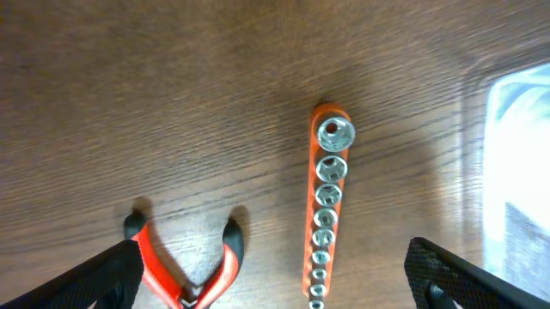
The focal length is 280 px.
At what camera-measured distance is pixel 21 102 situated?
0.472 feet

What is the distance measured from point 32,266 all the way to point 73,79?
0.476 ft

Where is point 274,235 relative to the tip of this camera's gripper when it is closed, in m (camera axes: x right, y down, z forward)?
(-0.001, 0.014, 0.073)

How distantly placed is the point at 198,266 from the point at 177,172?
2.70 inches

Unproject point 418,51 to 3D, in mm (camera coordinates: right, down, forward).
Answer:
(62, -46, 122)

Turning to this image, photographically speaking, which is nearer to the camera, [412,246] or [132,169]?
[412,246]

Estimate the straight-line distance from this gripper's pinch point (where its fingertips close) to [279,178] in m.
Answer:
0.061

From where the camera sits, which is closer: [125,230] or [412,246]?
[412,246]

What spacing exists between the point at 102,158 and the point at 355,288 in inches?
6.81

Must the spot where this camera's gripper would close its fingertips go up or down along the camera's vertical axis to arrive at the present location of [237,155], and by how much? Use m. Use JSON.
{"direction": "up", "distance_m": 0.034}

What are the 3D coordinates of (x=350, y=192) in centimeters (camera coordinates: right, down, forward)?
(4.0, 2.0, 15.3)

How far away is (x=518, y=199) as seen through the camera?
14.8 centimetres

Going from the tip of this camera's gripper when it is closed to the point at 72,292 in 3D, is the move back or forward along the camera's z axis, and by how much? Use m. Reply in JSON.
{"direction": "back", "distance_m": 0.031}

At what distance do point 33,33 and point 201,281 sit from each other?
0.543ft

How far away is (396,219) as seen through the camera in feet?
0.518

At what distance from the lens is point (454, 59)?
12.3cm

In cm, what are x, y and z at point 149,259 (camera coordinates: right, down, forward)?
(-8.1, 6.6, 17.6)

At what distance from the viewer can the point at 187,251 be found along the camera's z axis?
177mm

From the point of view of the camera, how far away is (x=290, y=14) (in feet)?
0.393

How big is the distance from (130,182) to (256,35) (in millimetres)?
108

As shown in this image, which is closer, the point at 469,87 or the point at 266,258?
the point at 469,87

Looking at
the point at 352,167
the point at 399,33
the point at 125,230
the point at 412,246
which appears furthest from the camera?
the point at 125,230

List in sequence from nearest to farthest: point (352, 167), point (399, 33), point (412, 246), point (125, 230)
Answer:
point (412, 246), point (399, 33), point (352, 167), point (125, 230)

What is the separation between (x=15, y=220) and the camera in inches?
6.93

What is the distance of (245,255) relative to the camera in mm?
176

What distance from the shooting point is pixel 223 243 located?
0.554 ft

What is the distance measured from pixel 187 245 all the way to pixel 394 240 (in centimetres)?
12.7
